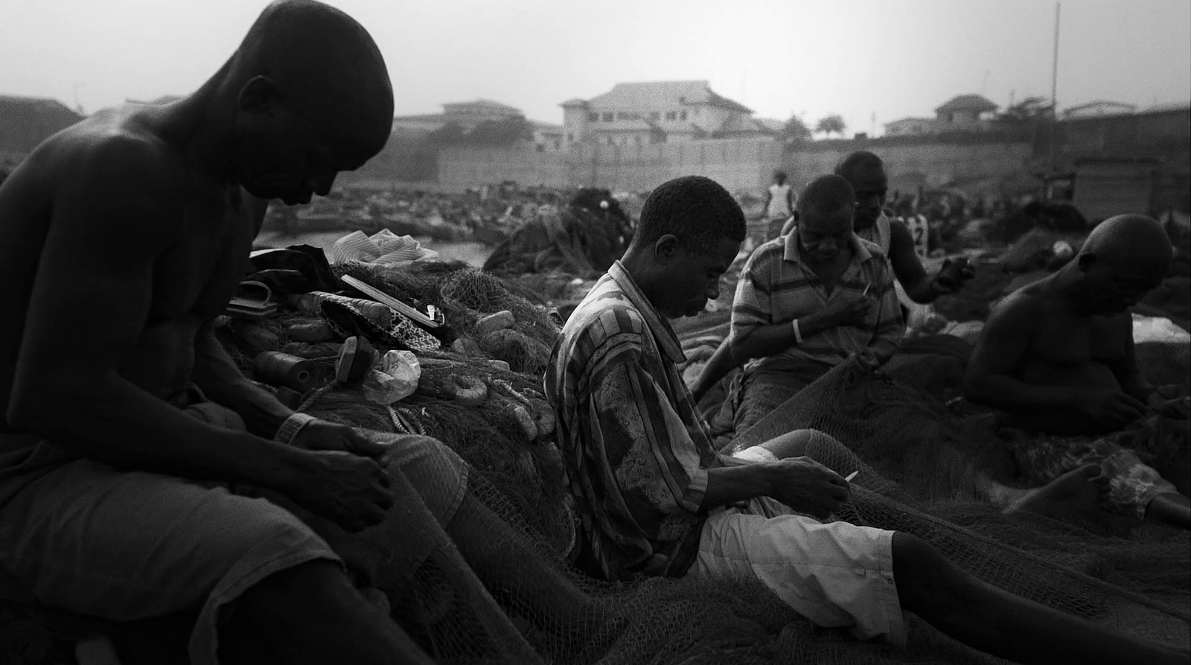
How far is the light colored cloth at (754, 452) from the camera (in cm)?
296.0
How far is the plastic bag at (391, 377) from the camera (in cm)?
338.1
